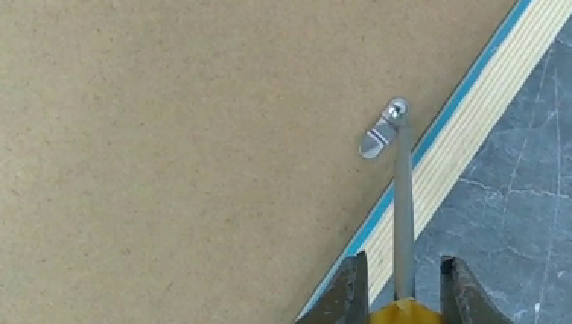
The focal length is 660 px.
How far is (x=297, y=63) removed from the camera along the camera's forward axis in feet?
0.68

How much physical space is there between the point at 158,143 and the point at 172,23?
1.36 inches

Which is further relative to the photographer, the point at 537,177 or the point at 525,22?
the point at 537,177

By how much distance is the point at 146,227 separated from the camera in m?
0.20

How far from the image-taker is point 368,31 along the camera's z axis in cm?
21.1

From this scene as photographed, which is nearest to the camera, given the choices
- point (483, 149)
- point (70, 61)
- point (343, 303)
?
point (343, 303)

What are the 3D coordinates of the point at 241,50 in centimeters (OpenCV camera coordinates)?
(-1.2, -3.3, 20.4)

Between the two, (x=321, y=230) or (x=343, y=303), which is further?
(x=321, y=230)

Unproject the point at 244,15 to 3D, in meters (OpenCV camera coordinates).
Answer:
(-0.011, -0.043, 0.203)

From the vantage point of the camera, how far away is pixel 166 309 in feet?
0.68

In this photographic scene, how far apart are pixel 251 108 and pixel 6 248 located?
0.255ft

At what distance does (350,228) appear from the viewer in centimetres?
21.7

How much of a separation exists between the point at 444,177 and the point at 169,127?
8.6 centimetres

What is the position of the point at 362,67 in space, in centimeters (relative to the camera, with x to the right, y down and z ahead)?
(2.5, -3.0, 21.2)

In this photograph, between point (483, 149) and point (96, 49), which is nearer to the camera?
point (96, 49)

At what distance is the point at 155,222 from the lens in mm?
204

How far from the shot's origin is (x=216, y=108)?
20.4cm

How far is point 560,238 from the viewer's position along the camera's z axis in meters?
0.25

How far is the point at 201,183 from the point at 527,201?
12.2 centimetres

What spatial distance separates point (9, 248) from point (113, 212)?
0.092ft

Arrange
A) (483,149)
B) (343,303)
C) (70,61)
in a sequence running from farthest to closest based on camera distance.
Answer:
(483,149)
(70,61)
(343,303)

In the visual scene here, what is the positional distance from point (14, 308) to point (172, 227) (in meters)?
0.05

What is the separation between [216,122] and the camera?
0.672 feet
